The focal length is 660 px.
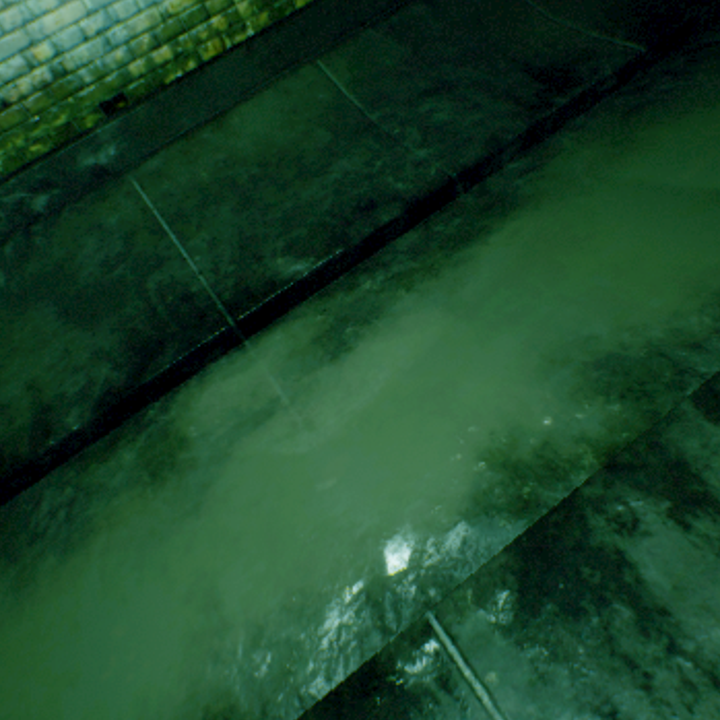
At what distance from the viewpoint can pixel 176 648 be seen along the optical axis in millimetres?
2153

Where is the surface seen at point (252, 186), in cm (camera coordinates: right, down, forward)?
(-56, -94, 356)

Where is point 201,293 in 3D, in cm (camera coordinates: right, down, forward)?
(-74, -32, 322)

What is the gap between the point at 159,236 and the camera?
11.6ft

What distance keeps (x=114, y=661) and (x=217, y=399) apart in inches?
41.1

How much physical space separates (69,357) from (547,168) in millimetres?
2450

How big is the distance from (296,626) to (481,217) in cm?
192

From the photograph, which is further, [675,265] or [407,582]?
[675,265]

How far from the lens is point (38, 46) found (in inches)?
134

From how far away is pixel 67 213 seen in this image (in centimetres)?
365

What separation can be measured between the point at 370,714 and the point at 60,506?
1.71 metres

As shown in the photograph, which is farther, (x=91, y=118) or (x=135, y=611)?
(x=91, y=118)

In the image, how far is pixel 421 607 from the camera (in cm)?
191

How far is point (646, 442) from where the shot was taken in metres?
1.82

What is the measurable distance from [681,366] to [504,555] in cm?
89

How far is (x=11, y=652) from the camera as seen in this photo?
2407 millimetres

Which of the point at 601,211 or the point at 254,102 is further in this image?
the point at 254,102

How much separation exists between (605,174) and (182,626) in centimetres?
247

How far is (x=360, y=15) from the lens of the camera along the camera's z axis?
3.89 metres

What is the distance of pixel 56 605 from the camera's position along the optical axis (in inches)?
97.2

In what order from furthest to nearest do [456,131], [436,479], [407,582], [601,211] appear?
[456,131] > [601,211] > [436,479] > [407,582]

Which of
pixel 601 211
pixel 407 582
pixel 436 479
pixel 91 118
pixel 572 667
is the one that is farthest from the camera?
pixel 91 118

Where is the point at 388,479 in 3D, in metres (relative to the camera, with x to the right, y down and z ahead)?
(0.11, 0.40, 2.25)
